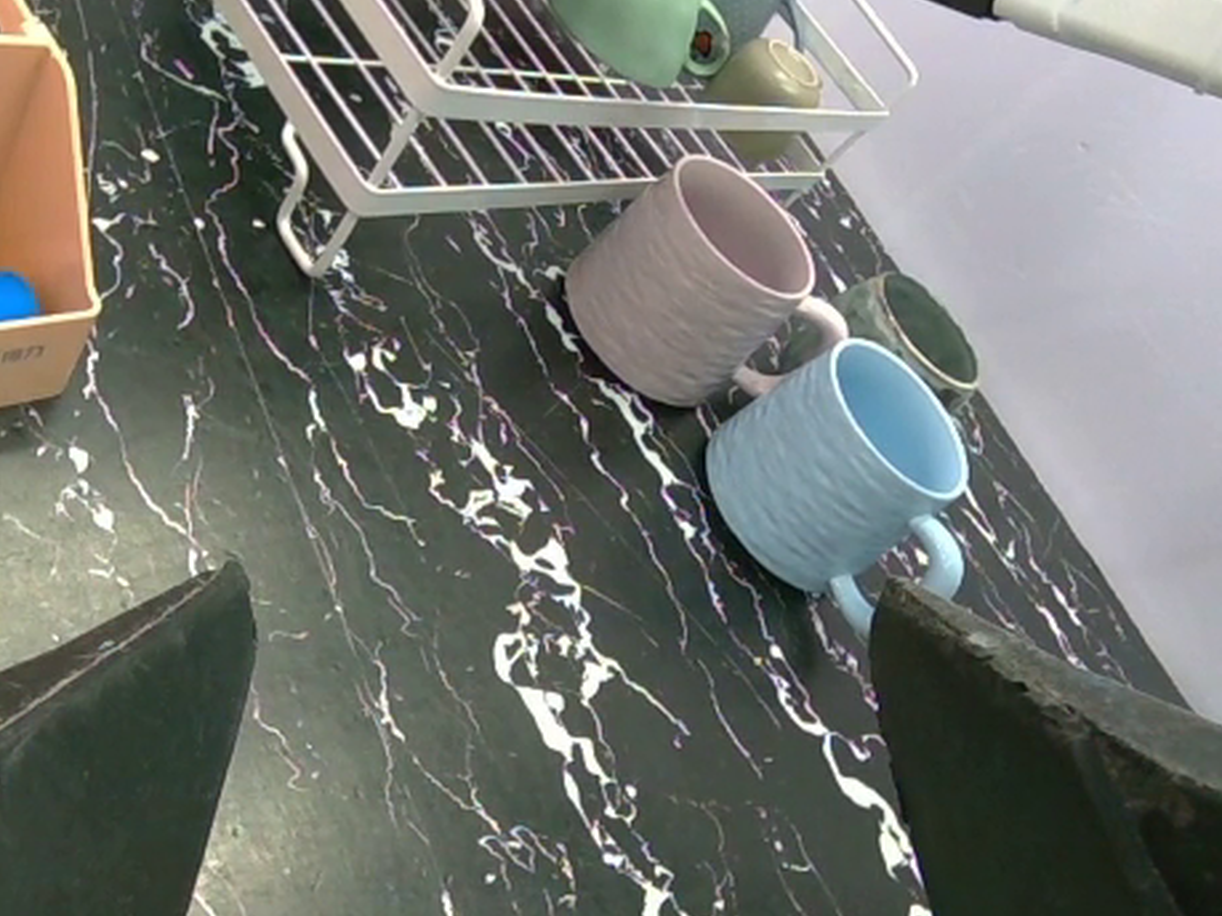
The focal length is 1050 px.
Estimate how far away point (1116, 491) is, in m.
0.758
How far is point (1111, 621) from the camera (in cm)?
71.0
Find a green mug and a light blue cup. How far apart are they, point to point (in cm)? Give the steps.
Green mug: pixel (632, 3), depth ~ 58.9 cm
Light blue cup: pixel (839, 464), depth ~ 46.2 cm
Difference across the image ~ 27.4 cm
Depth difference = 58.9 - 46.2 = 12.7 cm
Straight-line distance = sqrt(difference across the image**2 + depth difference**2) = sqrt(27.4**2 + 12.7**2) = 30.2 cm
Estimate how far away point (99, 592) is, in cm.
30.9
